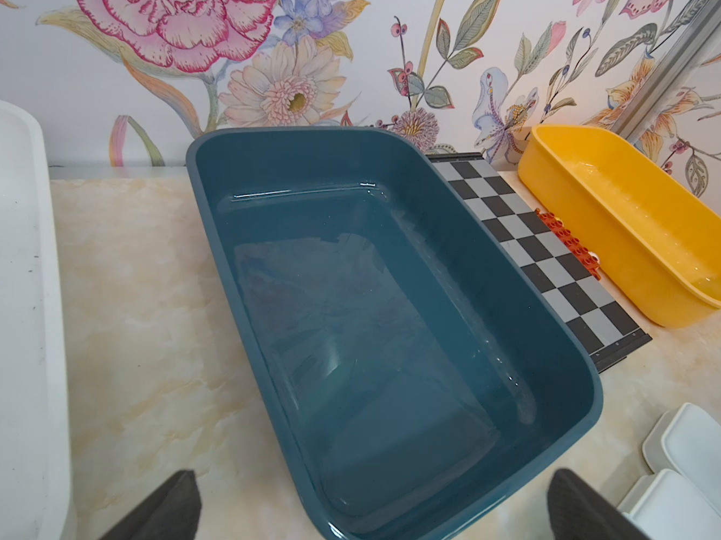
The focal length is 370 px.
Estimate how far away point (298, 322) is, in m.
0.31
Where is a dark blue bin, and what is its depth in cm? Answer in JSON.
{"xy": [429, 382], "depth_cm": 31.6}
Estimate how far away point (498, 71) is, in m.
0.51
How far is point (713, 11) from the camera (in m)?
0.57
